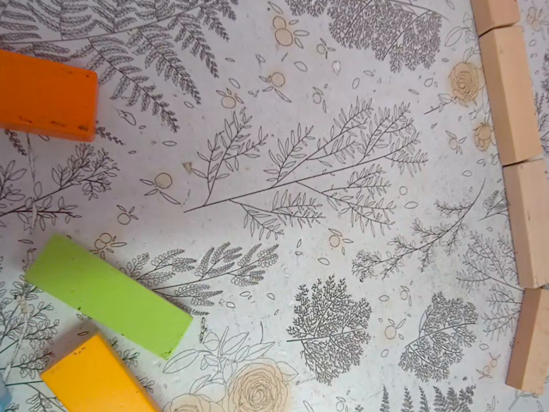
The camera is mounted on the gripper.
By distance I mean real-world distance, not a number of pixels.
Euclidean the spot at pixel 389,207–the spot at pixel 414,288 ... 5.6 centimetres
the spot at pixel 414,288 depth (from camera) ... 26.0 centimetres
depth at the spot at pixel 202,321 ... 21.2 centimetres
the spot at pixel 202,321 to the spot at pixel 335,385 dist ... 9.4 centimetres
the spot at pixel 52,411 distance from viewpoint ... 18.7 centimetres
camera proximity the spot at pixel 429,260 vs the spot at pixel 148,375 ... the spot at pixel 148,375
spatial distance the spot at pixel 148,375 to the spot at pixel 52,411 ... 4.6 centimetres
